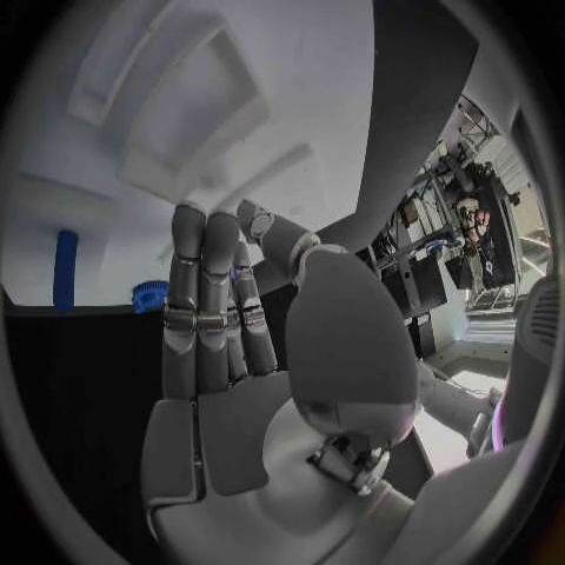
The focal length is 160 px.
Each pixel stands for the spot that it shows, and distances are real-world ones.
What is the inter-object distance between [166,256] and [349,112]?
0.660ft

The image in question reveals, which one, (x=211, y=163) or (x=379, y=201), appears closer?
(x=211, y=163)

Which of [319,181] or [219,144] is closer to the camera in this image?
[219,144]

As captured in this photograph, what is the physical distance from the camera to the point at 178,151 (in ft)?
0.222

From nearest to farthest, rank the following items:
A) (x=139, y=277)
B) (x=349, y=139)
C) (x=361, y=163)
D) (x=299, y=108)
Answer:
(x=299, y=108)
(x=349, y=139)
(x=361, y=163)
(x=139, y=277)

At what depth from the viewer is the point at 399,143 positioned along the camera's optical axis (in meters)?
0.111

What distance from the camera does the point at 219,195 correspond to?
11.4 cm

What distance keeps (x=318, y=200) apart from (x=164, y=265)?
0.649 ft

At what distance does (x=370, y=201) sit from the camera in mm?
225

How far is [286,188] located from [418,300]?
1.233m

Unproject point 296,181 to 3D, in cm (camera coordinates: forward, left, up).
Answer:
(13.0, -1.6, 7.2)

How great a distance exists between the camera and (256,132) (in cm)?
7.8

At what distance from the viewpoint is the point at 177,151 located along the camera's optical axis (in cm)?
6.7

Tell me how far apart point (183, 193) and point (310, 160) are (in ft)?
0.327

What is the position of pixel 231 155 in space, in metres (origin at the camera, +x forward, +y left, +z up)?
(0.087, 0.030, 0.065)

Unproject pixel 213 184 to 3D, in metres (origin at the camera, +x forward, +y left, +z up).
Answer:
(0.101, 0.047, 0.057)

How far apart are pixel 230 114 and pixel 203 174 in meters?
0.039

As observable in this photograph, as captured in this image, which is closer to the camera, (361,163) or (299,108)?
(299,108)

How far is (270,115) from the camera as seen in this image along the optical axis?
0.234 ft

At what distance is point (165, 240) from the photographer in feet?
0.429

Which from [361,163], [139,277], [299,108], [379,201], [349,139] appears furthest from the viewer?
[379,201]

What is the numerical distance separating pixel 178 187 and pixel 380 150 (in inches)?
7.25

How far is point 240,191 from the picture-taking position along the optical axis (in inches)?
4.62
